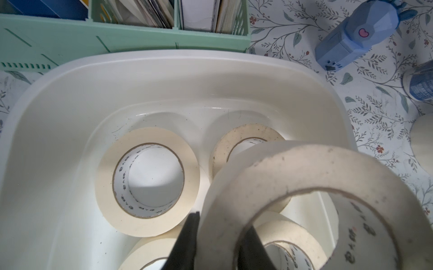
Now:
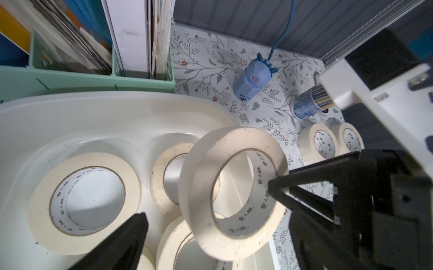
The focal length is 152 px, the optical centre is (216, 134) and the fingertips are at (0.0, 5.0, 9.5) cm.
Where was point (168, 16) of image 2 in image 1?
out of view
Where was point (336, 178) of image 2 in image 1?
out of view
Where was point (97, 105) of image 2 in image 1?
[157, 69]
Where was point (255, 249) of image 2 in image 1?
out of view
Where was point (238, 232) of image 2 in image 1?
out of view
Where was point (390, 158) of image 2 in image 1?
out of view
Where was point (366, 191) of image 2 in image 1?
out of view
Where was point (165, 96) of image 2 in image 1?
[237, 57]
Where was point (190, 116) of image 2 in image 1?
[264, 90]
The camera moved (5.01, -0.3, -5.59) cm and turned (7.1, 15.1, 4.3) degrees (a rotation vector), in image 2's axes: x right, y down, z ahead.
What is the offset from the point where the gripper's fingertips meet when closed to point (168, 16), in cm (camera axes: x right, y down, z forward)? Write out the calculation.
Same point in image 1: out of view, so can't triangulate
Estimated depth ≈ 19.6 cm
Right of the camera ≈ -6.1 cm
Down from the camera ≈ -14.4 cm
Offset = (right, down, depth) − fingertips = (-6.1, -14.4, 19.6) − (0.0, 5.0, 9.5) = (-6.1, -19.4, 10.1) cm
Between the fingers? no
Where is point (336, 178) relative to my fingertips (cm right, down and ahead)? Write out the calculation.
Same point in image 1: out of view, so can't triangulate
Estimated depth ≈ 11.0 cm
Right of the camera ≈ 8.7 cm
Down from the camera ≈ 3.0 cm
Offset = (right, down, depth) − fingertips = (8.7, 3.0, 11.0) − (0.0, 5.0, 9.5) = (8.7, -2.0, 1.5) cm
Between the fingers? no
